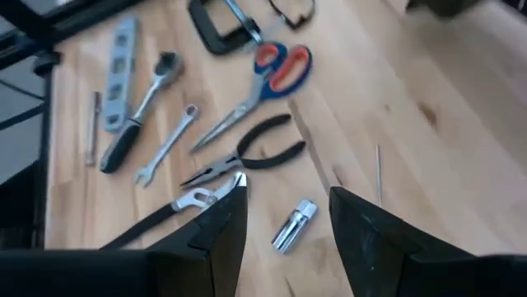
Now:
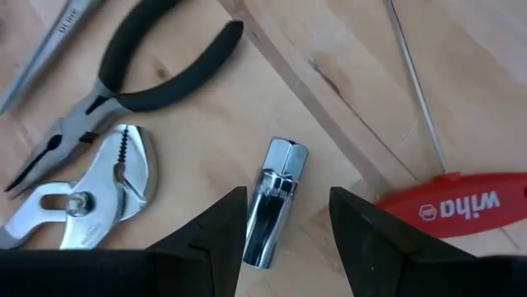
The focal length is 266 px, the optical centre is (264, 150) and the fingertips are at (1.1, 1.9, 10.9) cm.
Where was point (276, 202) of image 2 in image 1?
[297, 225]
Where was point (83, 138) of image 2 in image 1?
[221, 172]
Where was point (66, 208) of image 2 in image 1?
[205, 201]
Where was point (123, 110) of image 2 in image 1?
[241, 165]
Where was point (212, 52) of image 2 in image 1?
[288, 152]
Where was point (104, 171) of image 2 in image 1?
[226, 190]
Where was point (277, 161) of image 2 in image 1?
[302, 208]
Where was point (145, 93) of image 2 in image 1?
[252, 161]
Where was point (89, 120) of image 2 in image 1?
[226, 165]
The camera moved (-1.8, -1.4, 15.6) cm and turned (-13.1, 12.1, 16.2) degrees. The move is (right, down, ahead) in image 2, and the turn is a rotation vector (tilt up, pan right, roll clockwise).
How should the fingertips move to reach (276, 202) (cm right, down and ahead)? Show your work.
Match in image 1: (297, 225)
Lens distortion: small
Without the rotation = (297, 225) rotated by (13.1, -12.1, -16.2) degrees = (251, 159)
Disparity in y = 159 − 202 = -43 px
Pixels from centre = 159 − 150 = 9 px
Depth = (focal length × move down − pixels from centre × move ahead) / disparity = (266 × (-1.4) − 9 × 15.6) / (-43) = (-372.4 − 140.4) / (-43) = -512.8 / (-43) = 11.9 cm
Right of the camera = (x − centre x) × depth / focal length = (276 − 264) × 11.9 / 266 = 0.5 cm
Down from the camera = (y − centre y) × depth / focal length = (202 − 150) × 11.9 / 266 = 2.3 cm
From the fingertips = (right, down, depth) − fingertips = (0.5, 2.3, 11.9) − (1.1, 1.9, 10.9) = (-0.6, 0.4, 1.0) cm
Between the fingers? maybe
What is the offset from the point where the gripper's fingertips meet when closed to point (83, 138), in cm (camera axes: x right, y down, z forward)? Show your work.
Match in image 1: (221, 172)
Lens distortion: small
Without the rotation = (221, 172) rotated by (13.1, -12.1, -16.2) degrees = (160, 131)
Disparity in x = 160 − 83 = 77 px
Pixels from centre = 160 − 264 = -104 px
Depth = (focal length × move right − pixels from centre × move ahead) / disparity = (266 × (-1.8) − (-104) × 15.6) / 77 = (-478.8 − (-1622.4)) / 77 = 1143.6 / 77 = 14.9 cm
Right of the camera = (x − centre x) × depth / focal length = (83 − 264) × 14.9 / 266 = -10.1 cm
Down from the camera = (y − centre y) × depth / focal length = (138 − 150) × 14.9 / 266 = -0.7 cm
From the fingertips = (right, down, depth) − fingertips = (-10.1, -0.7, 14.9) − (1.1, 1.9, 10.9) = (-11.2, -2.6, 4.0) cm
Between the fingers? no
